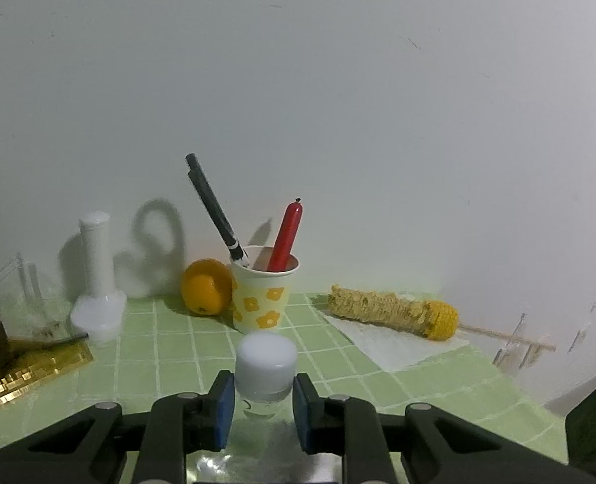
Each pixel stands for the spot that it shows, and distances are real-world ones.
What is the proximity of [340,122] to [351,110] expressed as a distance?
0.021 metres

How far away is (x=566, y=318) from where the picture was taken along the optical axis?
831mm

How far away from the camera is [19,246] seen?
336 mm

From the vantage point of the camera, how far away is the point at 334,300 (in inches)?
17.53

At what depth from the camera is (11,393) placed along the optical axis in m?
0.223

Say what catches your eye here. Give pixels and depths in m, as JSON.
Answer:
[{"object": "green table", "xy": [175, 355], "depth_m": 0.330}, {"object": "white cap", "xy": [265, 368], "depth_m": 0.132}]

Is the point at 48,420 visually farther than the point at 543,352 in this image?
No

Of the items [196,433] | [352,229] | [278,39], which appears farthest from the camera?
[352,229]

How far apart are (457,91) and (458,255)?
25.9cm

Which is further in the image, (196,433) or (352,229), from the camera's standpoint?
(352,229)

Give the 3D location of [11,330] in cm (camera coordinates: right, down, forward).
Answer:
(-28.7, 8.0, 28.6)

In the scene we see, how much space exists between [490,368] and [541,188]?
40.9 cm

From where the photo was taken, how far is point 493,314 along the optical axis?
0.670 meters

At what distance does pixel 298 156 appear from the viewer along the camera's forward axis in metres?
0.424

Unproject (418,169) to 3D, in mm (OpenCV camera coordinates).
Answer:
(166, -102, 489)

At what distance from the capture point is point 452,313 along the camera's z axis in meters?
0.424

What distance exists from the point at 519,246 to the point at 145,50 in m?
0.679

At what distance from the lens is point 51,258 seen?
357mm
